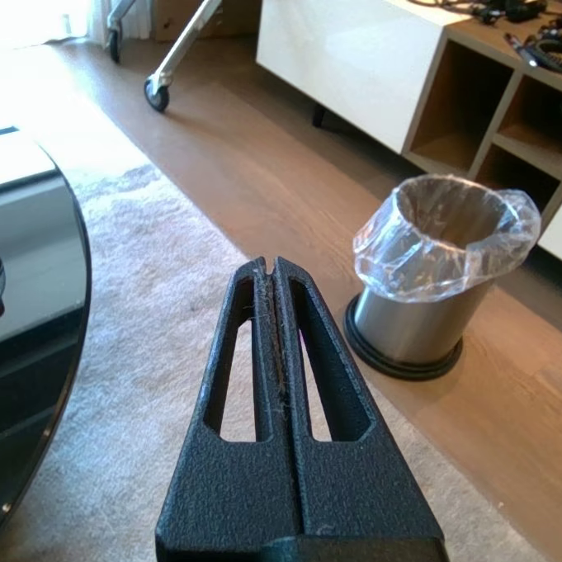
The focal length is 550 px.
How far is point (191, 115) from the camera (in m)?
1.629
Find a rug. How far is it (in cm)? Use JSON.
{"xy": [77, 533], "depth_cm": 78.4}
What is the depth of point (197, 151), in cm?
149.2
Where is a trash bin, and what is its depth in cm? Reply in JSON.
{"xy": [430, 252], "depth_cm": 78.0}
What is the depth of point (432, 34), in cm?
112.4
